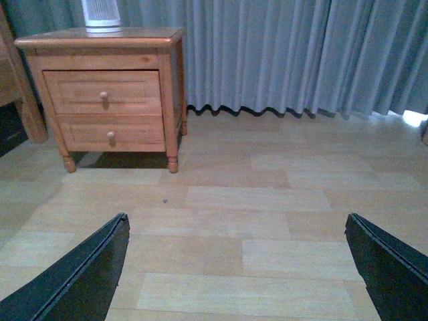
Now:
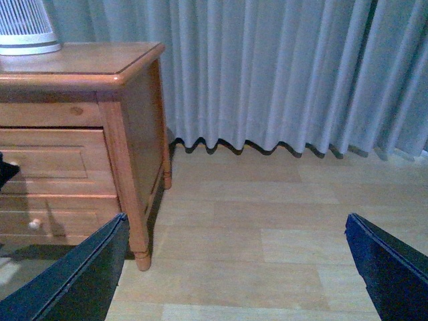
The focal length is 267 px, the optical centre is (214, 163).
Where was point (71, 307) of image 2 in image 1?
on the gripper
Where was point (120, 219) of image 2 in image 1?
on the gripper
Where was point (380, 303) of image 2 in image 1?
on the gripper
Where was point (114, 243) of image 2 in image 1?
on the gripper
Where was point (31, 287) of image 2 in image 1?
on the gripper
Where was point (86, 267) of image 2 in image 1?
on the gripper
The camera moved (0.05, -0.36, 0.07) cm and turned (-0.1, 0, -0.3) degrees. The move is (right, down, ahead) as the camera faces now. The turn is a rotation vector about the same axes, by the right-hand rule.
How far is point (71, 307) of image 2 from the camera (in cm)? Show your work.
In image 1: it moves with the camera, so can't triangulate
Estimated depth ≈ 6.8 cm
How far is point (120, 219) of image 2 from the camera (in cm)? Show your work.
In image 1: it moves with the camera, so can't triangulate
Estimated depth ≈ 9.4 cm
